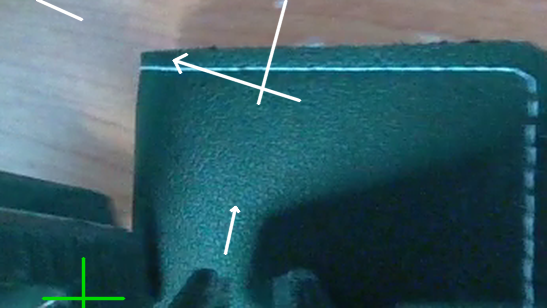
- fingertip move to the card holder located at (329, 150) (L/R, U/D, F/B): 0.010 metres to the right, 0.022 metres up, 0.008 metres forward
